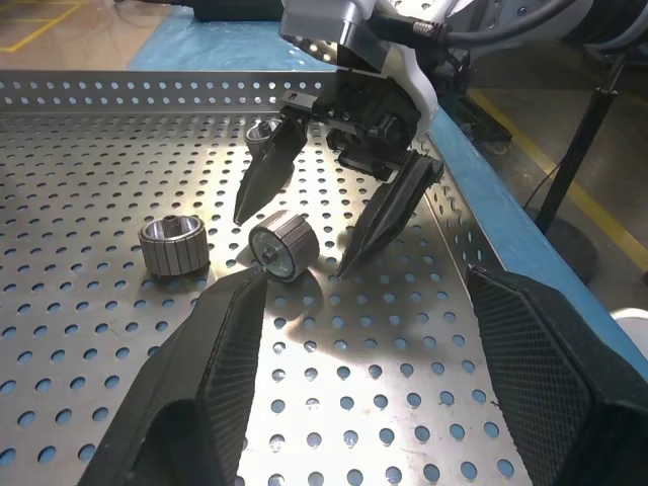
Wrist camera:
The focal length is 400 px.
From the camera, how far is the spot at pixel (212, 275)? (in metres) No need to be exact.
Depth: 0.23 m.
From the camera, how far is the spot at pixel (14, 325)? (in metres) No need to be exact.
Depth: 0.20 m.
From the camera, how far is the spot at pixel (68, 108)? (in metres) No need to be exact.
Depth: 0.38 m.
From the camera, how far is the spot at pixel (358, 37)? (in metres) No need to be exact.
Depth: 0.16 m.
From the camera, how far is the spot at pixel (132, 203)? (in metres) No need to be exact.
Depth: 0.28 m.
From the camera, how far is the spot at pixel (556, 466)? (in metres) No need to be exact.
Depth: 0.07 m.
